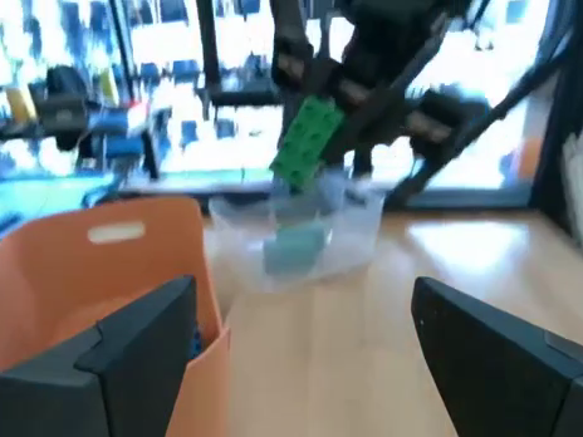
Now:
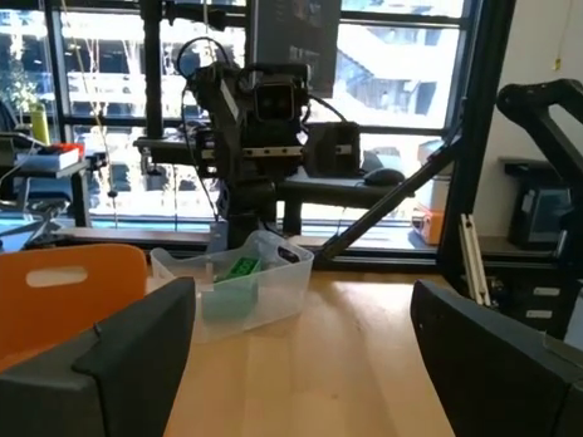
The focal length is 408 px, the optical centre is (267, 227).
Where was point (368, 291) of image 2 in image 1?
[449, 234]
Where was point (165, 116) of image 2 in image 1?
[222, 63]
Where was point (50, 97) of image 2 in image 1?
[117, 59]
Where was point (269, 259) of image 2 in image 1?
[335, 205]
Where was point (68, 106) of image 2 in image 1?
[134, 66]
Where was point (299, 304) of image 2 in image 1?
[369, 251]
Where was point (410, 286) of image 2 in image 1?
[499, 228]
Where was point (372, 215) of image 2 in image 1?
[452, 149]
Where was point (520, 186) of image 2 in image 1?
out of view
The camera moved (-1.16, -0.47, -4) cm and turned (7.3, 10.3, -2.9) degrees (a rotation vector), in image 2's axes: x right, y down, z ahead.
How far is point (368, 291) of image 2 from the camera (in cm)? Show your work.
Same point in image 1: (449, 234)
Lens distortion: small
Without the rotation = (449, 234) rotated by (-7.3, -10.3, 2.9) degrees = (366, 292)
Disparity in x = 366 − 368 = -2 px, too small to triangulate
Depth ≈ 65.2 cm
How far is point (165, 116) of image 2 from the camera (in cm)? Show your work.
Same point in image 1: (222, 63)
Lens distortion: small
Without the rotation = (222, 63) rotated by (-7.3, -10.3, 2.9) degrees = (156, 113)
Disparity in x = 156 − 165 = -9 px, too small to triangulate
Depth ≈ 122.0 cm
